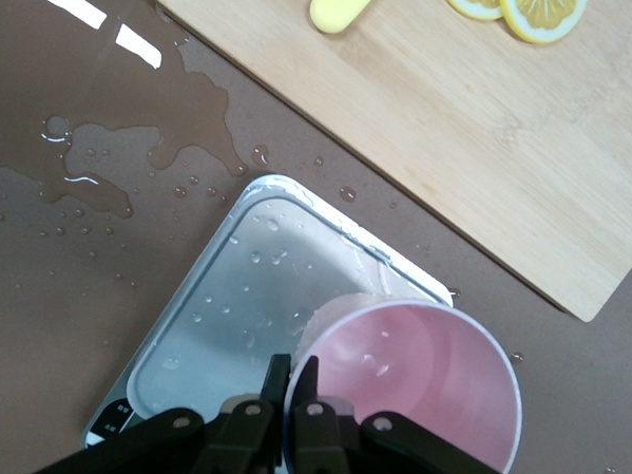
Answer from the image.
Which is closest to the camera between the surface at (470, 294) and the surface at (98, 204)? the surface at (98, 204)
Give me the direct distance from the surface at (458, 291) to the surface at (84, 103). 25.1 cm
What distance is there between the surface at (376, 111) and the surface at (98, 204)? 16.6 cm
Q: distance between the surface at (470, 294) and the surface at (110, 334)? 23.0 cm
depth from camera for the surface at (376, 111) 22.9 cm
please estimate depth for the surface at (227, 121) 23.4 cm
